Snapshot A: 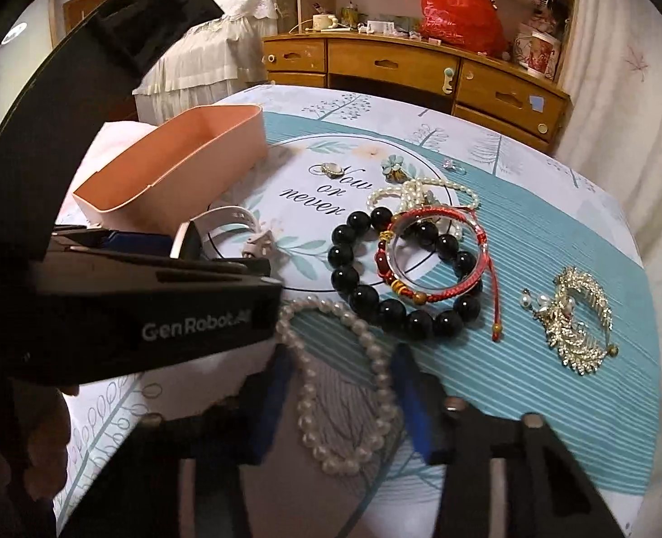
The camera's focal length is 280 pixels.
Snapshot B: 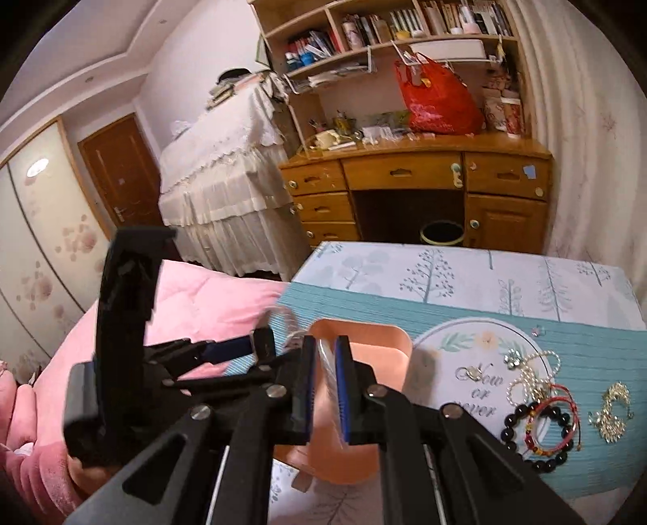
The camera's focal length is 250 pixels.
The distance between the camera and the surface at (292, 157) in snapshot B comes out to 117 cm.
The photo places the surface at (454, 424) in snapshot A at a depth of 7 cm.
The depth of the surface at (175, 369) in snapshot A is 12 cm.
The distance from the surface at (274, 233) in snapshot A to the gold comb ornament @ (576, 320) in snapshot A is 21 cm.
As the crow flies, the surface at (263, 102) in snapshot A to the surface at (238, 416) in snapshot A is 43 cm.
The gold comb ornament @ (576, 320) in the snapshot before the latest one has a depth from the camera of 13 cm.
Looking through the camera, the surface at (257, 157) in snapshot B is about 115 cm away.
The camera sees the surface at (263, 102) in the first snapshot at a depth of 36 cm.
